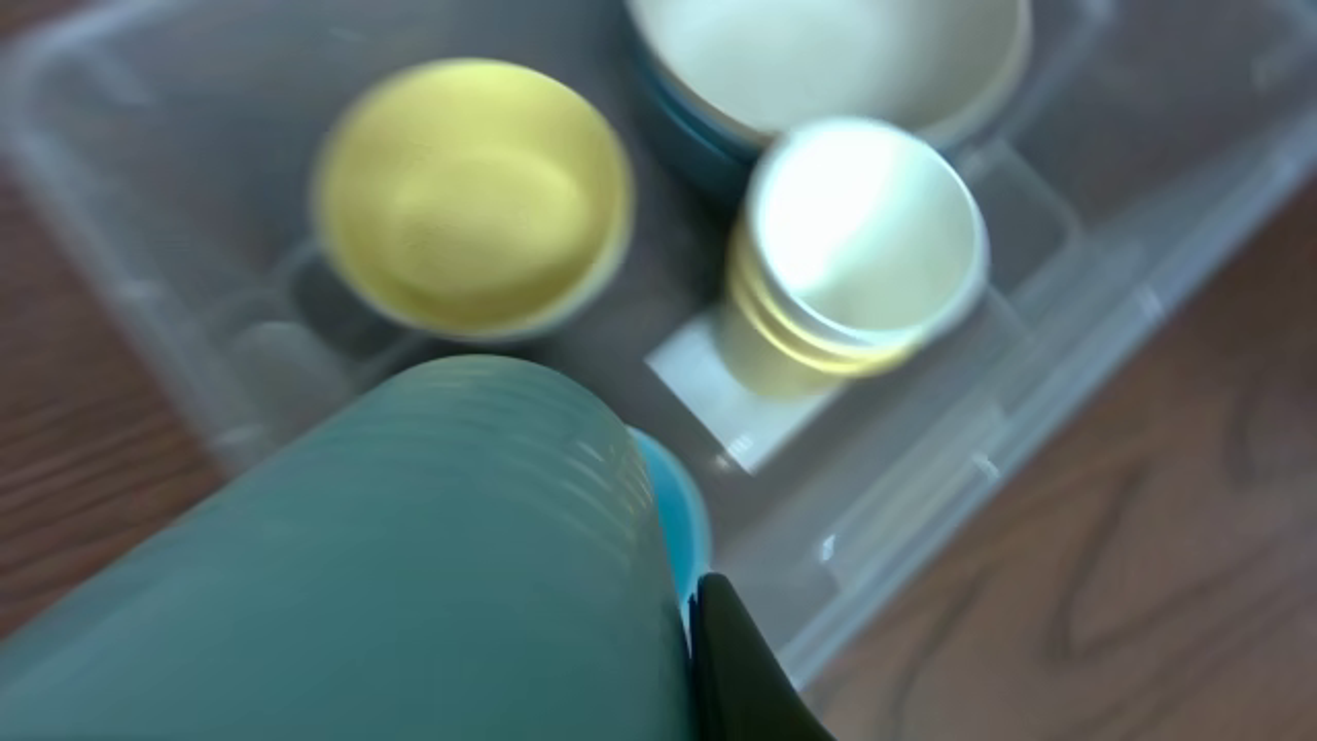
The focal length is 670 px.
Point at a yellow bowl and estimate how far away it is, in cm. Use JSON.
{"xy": [474, 208], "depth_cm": 30.9}
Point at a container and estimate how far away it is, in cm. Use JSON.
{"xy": [857, 276], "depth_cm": 21.9}
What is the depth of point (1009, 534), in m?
0.318
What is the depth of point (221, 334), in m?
0.306
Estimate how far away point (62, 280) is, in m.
0.306
